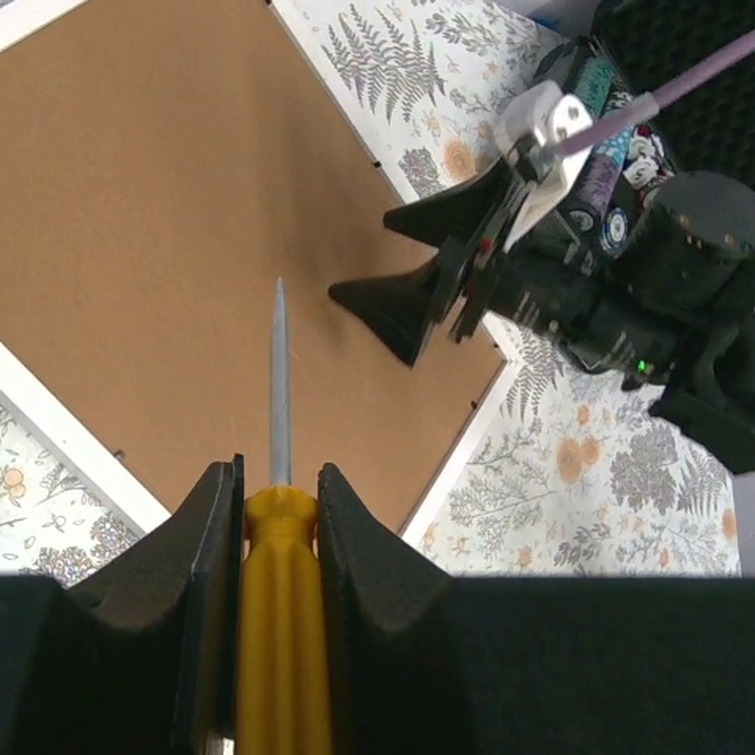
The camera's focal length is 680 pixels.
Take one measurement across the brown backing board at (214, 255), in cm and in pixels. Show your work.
Real size ≈ 40.9 cm
Edges: (11, 49), (433, 477)
Apparent size = sqrt((433 - 11)^2 + (477 - 49)^2) = 601 px
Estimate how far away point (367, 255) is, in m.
0.528
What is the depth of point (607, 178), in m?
0.644
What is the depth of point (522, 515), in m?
0.631
